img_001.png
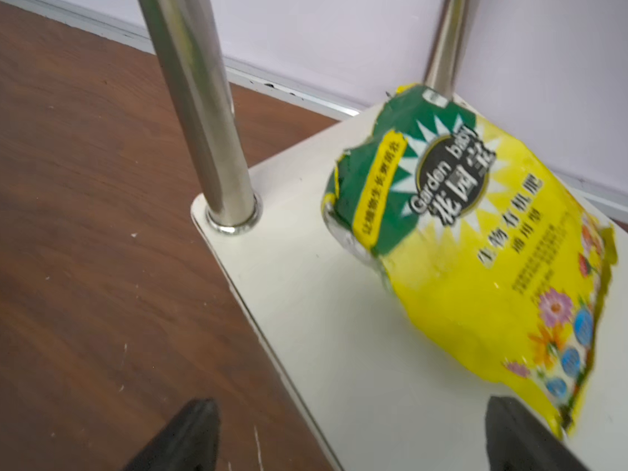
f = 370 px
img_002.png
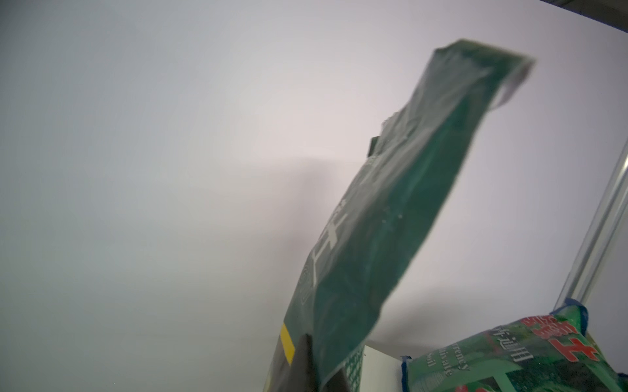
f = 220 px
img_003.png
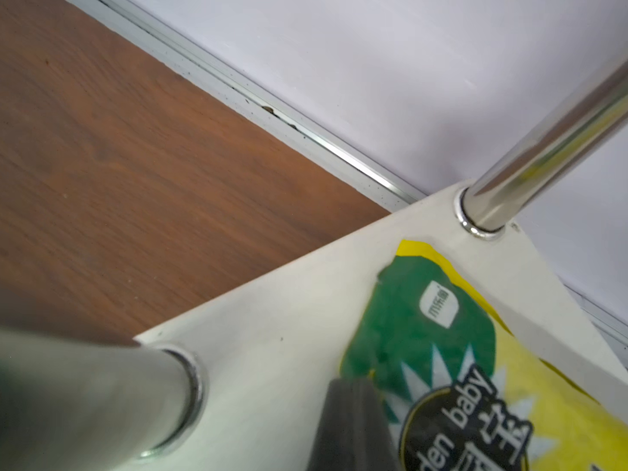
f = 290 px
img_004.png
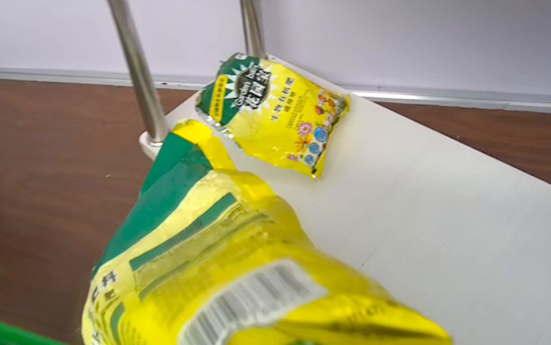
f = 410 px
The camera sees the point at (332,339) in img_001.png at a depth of 19 cm.
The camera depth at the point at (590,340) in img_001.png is 17 cm.
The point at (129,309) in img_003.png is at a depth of 17 cm.
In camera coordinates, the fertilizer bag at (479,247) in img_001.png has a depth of 16 cm.
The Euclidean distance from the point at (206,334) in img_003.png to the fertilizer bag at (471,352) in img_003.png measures 10 cm.
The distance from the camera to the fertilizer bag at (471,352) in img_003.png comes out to 11 cm.
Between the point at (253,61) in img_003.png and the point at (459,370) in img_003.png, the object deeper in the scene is the point at (253,61) in img_003.png.
